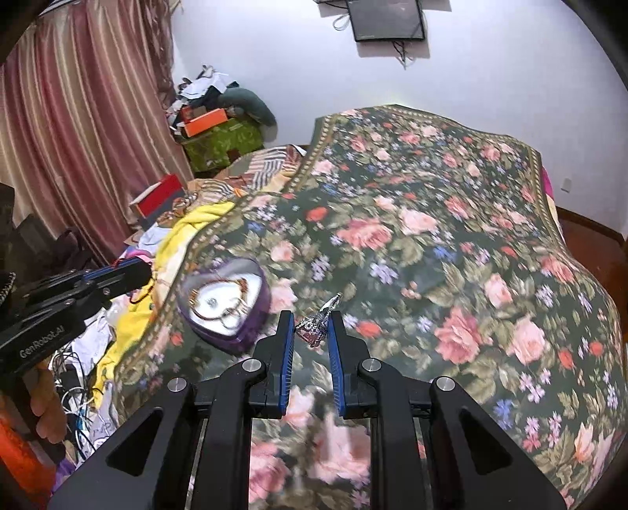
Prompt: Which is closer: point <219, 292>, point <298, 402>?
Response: point <298, 402>

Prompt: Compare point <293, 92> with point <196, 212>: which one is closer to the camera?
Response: point <196, 212>

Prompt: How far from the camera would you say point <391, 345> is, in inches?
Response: 8.1

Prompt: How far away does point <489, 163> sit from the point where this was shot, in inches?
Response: 19.3

